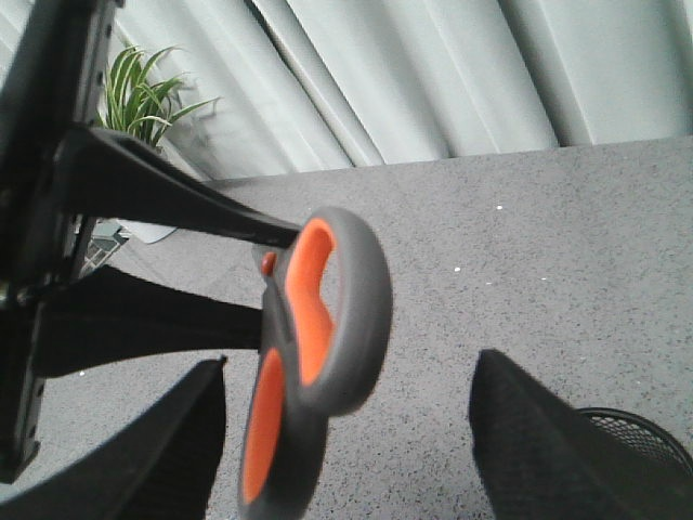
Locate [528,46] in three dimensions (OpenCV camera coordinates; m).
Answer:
(0.190, -0.215, 0.569)

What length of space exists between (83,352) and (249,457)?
6.2 cm

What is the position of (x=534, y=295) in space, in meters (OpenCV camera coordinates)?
(0.164, 0.041, 0.474)

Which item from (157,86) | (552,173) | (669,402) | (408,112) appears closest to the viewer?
(669,402)

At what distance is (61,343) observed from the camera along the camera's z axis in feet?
0.509

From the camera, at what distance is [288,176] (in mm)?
979

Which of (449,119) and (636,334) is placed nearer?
(636,334)

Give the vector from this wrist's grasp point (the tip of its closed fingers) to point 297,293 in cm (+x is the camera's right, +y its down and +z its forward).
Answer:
(-1.4, -2.1, 1.6)

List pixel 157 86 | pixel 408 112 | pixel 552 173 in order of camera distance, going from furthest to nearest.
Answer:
pixel 157 86 → pixel 408 112 → pixel 552 173

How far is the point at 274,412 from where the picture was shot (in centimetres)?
14.1

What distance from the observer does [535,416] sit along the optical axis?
8.4cm

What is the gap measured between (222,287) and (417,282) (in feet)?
1.153

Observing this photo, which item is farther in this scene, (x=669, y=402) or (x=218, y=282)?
(x=218, y=282)

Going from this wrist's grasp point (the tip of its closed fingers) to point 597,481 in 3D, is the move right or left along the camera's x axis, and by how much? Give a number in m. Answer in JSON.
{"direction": "right", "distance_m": 0.030}

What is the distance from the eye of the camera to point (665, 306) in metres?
0.401

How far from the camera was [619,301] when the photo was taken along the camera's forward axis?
1.391 feet

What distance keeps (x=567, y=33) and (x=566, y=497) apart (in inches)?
20.62

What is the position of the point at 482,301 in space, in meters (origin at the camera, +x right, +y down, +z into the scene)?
(0.124, 0.050, 0.501)

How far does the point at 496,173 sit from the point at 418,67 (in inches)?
6.79

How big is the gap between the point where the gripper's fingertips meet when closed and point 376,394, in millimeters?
383

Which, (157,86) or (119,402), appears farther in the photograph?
(157,86)

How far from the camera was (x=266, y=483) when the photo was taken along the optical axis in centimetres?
11.9

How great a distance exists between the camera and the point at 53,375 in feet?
0.514

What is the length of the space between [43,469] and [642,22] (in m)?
0.849

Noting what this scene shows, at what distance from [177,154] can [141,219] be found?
1090 mm

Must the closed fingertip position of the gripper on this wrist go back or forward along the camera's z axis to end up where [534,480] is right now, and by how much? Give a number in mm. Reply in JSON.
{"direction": "back", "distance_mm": 35}

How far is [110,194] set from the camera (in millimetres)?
151
